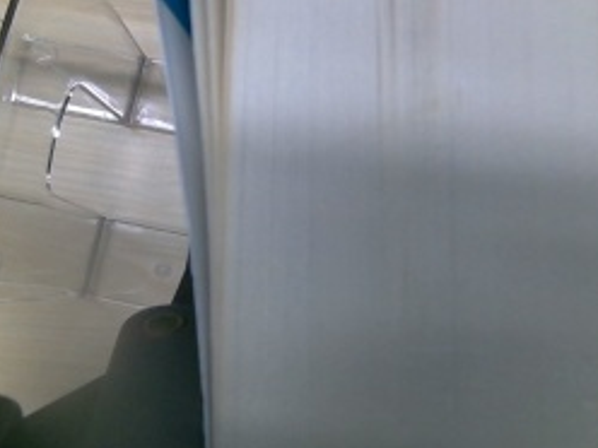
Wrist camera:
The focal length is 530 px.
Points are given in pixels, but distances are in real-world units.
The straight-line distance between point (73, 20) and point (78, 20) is 0.003 m.
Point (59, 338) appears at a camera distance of 0.287 m.
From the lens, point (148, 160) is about 0.297 m away.
